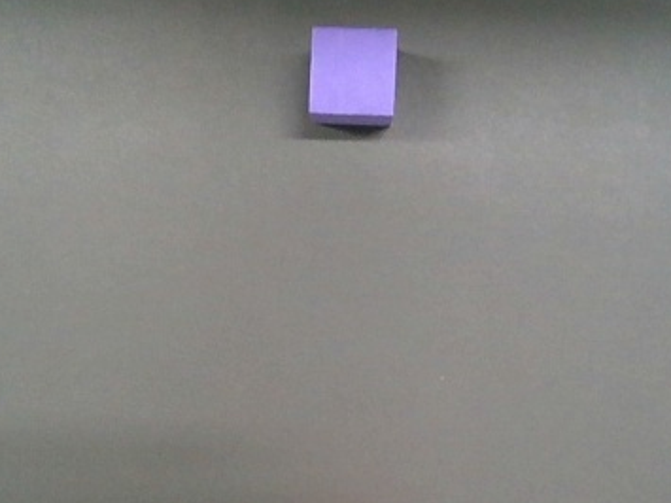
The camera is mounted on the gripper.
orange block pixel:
No orange block in this image.
lens-to-point at column 433, row 178 distance:
593 millimeters.
viewer distance to the purple block:
532 millimeters.
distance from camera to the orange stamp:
Orange stamp not visible.
